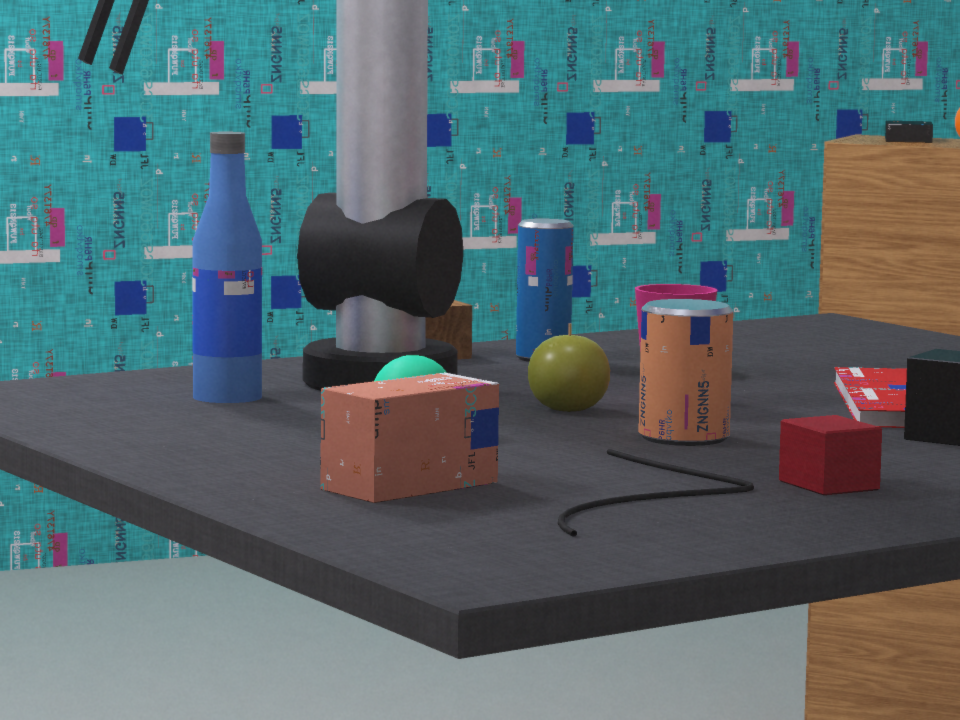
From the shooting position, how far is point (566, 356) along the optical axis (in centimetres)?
226.9

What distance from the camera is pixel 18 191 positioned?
5404 mm

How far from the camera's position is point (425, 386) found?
6.421 ft

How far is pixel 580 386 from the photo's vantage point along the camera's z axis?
226.8 centimetres

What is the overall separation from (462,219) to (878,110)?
41.26 inches

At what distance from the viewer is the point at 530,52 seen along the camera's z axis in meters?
5.787

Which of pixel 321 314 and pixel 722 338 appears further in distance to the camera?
pixel 321 314

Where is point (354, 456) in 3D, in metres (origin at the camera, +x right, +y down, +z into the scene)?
(-0.090, 0.069, 1.923)

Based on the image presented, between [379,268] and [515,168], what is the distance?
347.7 cm

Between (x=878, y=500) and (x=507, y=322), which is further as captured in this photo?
(x=507, y=322)

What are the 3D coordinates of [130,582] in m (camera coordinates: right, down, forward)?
(-0.706, 0.450, 5.424)

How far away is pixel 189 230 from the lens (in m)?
5.553

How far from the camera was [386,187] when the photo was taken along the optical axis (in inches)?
92.98

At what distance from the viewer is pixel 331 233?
7.791 feet

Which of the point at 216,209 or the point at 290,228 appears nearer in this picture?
the point at 216,209

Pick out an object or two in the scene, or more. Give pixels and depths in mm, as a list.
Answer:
- box (409, 436): 1926 mm

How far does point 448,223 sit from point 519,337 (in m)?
0.212

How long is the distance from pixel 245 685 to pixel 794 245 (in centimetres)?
199.2
